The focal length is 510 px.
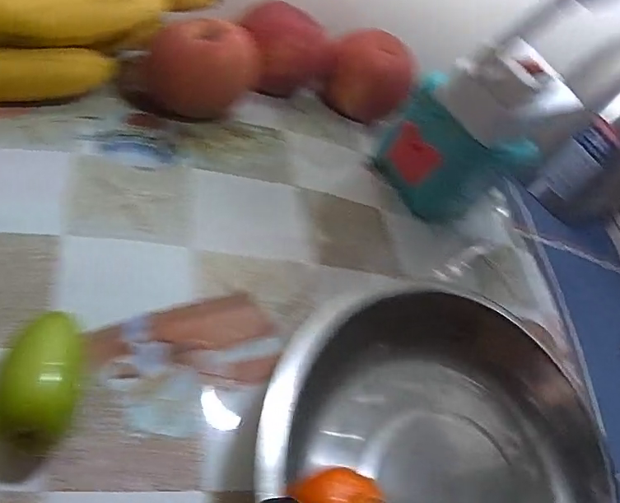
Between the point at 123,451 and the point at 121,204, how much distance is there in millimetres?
130

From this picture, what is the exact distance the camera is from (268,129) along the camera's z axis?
35.0 cm

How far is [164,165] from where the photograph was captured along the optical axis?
283mm

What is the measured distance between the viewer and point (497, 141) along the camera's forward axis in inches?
11.58

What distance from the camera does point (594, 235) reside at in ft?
1.727

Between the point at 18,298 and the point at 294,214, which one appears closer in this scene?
the point at 18,298

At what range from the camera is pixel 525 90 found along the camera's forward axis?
0.261 meters

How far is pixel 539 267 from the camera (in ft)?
1.329

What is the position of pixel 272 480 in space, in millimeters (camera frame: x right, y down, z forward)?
(-13, 81, 165)

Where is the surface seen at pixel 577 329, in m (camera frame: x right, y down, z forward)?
(0.225, 0.052, 0.381)

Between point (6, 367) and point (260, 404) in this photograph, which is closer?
point (6, 367)

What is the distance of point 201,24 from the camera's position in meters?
0.301

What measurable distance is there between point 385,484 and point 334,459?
3.0 cm

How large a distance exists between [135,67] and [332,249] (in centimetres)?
20.4

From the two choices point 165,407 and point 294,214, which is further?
point 294,214

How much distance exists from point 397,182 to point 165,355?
8.78 inches

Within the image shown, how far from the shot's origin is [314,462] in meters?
0.208

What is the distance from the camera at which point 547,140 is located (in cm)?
47.2

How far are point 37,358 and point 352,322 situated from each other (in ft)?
0.458

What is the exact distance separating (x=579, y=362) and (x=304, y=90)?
308mm

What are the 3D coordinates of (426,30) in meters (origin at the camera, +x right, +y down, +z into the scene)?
(0.112, -0.223, 0.454)

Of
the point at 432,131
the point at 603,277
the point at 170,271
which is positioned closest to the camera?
the point at 170,271

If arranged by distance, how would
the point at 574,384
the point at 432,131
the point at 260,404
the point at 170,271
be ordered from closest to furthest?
the point at 260,404 → the point at 170,271 → the point at 574,384 → the point at 432,131
